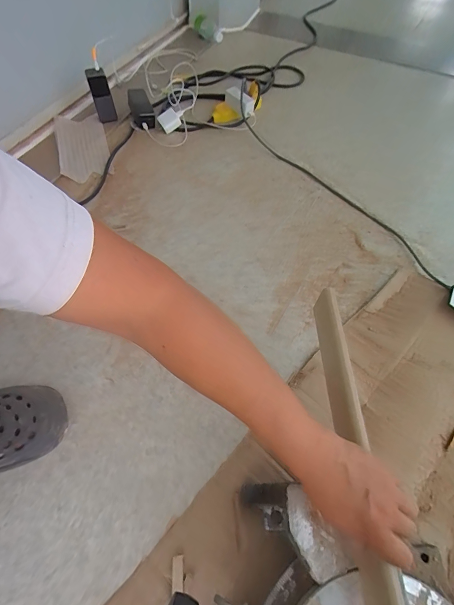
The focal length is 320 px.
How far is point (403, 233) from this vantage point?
77.5cm

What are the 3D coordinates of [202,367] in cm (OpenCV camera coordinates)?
(-2.3, 6.1, 30.7)

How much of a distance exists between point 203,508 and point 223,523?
0.036 meters

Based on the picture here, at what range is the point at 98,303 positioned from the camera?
0.257 metres

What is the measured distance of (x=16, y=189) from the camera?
206mm

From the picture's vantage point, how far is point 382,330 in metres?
0.635

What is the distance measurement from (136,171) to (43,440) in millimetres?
674

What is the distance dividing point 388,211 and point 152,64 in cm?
98.9

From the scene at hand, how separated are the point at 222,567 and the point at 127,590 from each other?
0.418ft

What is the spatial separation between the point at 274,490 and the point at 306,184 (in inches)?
28.49

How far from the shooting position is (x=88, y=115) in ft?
3.113

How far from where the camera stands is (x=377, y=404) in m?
0.560

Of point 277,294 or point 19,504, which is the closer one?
point 19,504

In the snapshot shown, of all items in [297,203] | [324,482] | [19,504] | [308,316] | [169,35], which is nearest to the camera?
[324,482]

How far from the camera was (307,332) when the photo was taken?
0.644 metres

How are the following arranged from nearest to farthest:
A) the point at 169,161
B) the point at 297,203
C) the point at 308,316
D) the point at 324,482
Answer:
the point at 324,482 → the point at 308,316 → the point at 297,203 → the point at 169,161

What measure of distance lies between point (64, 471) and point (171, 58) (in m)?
1.298

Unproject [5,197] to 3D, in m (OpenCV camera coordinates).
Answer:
(-0.136, -0.065, 0.199)

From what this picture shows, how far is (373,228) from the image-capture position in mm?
787

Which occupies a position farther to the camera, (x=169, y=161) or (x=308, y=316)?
(x=169, y=161)

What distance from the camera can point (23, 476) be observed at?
493mm

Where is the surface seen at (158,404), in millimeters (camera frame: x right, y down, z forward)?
(-120, 177, 564)

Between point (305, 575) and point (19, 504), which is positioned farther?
point (19, 504)
